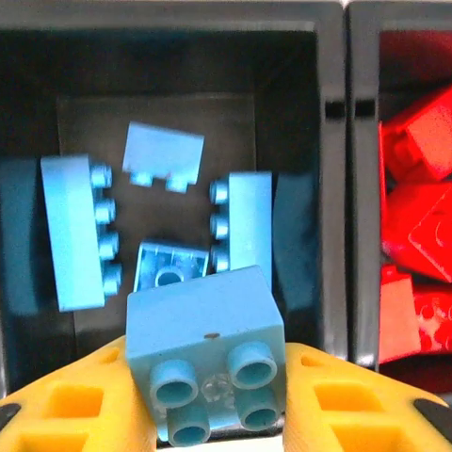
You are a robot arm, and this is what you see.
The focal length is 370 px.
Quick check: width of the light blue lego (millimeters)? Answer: Approximately 32 mm.
